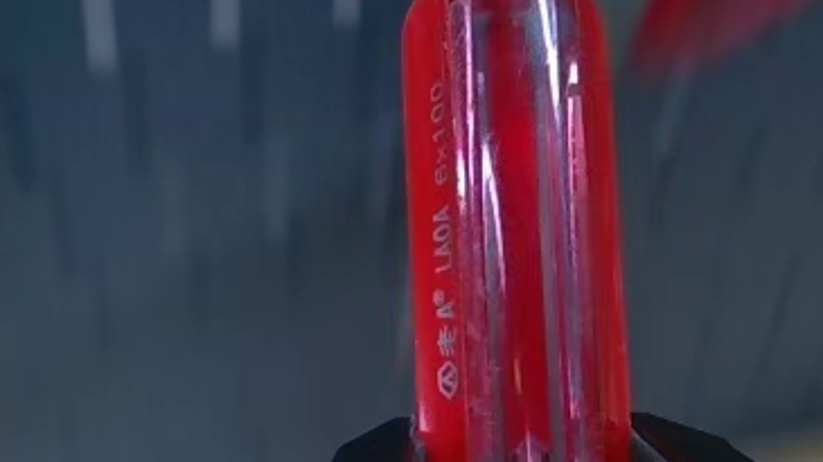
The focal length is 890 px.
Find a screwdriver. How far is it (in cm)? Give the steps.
Pixel: (524, 402)
Opposite edges: (419, 434), (628, 426)
Size in pixels = sqrt((628 - 419)^2 + (434 - 426)^2) = 209 px
True size: about 2.2 cm
Depth = focal length * true size / size in pixels = 890 * 2.2 / 209 = 9.4 cm
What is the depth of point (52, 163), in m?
0.17
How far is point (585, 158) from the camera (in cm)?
9.3
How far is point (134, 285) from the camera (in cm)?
20.1
